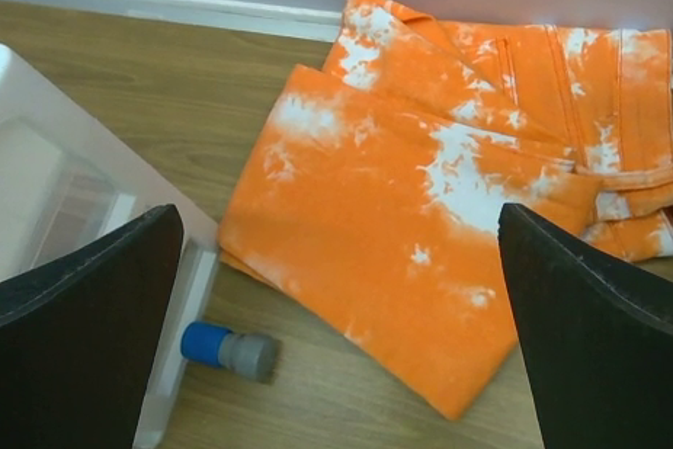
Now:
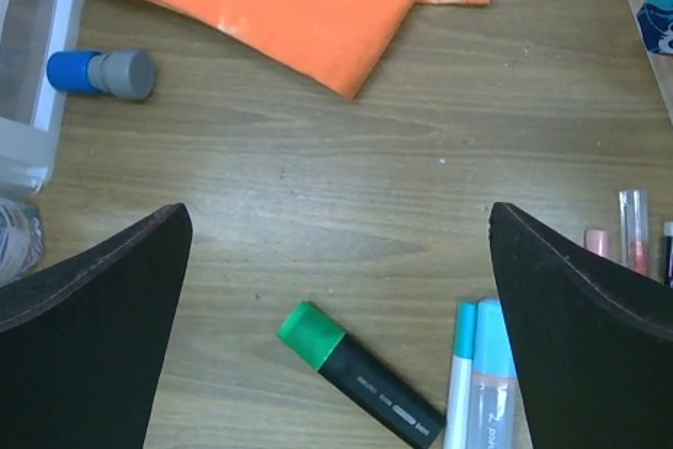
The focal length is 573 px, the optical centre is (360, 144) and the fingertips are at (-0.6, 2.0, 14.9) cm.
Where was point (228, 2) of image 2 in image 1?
[356, 311]
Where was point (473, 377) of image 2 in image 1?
out of view
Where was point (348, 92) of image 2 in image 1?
[454, 417]
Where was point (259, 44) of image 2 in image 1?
[379, 358]
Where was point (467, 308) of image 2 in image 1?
out of view
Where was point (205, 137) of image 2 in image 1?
[314, 428]
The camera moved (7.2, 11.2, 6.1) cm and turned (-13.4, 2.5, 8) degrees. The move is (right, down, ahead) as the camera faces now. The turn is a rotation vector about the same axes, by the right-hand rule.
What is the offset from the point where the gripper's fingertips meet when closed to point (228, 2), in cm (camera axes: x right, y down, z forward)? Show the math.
Match in image 1: (356, 311)
Lens distortion: small
Without the rotation = (356, 311) rotated by (13.4, -2.5, -8) degrees = (345, 174)
Parallax in y = 174 - 2 = 172 px
Pixels from centre = 174 - 144 = 30 px
Depth = (focal length * move down - pixels from centre * move ahead) / parallax = (573 * 11.2 - 30 * 6.1) / 172 = (6417.6 - 183) / 172 = 6234.6 / 172 = 36.2 cm
Right of the camera = (x - centre x) * depth / focal length = (228 - 360) * 36.2 / 573 = -8.3 cm
Down from the camera = (y - centre y) * depth / focal length = (2 - 144) * 36.2 / 573 = -9.0 cm
Offset = (right, down, depth) - fingertips = (-8.3, -9.0, 36.2) - (-0.6, 2.0, 14.9) = (-7.7, -11.0, 21.3) cm
Between the fingers? no
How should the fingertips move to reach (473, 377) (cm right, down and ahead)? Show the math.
Match in image 1: out of view, so can't triangulate
Depth: about 31.4 cm
Right of the camera = (x - centre x) * depth / focal length = (473 - 360) * 31.4 / 573 = 6.2 cm
Down from the camera = (y - centre y) * depth / focal length = (377 - 144) * 31.4 / 573 = 12.8 cm
Offset = (right, down, depth) - fingertips = (6.2, 12.8, 31.4) - (-0.6, 2.0, 14.9) = (6.8, 10.8, 16.5) cm
Between the fingers? no
